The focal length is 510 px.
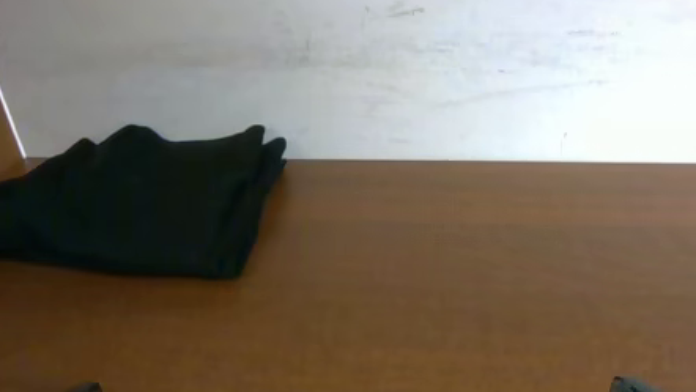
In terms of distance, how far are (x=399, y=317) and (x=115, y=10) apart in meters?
0.494

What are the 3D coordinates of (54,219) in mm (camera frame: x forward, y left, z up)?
(483, 275, -23)

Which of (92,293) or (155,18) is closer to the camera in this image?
(92,293)

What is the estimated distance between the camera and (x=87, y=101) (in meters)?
0.671

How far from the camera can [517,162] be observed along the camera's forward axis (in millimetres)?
606

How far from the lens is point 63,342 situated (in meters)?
0.369

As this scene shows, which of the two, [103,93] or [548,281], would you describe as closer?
[548,281]

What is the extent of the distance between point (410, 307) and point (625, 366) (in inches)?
5.88

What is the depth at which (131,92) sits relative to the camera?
2.144 ft

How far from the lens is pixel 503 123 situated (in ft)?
1.958

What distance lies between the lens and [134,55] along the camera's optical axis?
0.631 metres

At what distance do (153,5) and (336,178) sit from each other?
11.32 inches

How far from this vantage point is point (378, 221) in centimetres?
50.2

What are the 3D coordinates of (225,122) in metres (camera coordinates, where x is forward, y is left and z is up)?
(0.651, 0.152, 0.092)

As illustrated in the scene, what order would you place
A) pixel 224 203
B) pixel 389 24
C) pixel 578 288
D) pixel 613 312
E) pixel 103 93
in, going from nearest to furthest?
pixel 613 312
pixel 578 288
pixel 224 203
pixel 389 24
pixel 103 93

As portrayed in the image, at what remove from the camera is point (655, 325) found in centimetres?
34.8

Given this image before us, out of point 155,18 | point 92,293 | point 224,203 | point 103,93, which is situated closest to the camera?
point 92,293

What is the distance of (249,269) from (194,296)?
0.052 m

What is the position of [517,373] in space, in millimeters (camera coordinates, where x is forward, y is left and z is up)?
(317, -108, -114)

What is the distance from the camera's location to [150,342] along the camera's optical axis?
1.197 feet

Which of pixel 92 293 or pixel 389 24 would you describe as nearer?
pixel 92 293

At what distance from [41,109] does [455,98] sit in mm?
536

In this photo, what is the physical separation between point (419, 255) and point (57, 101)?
1.730 feet
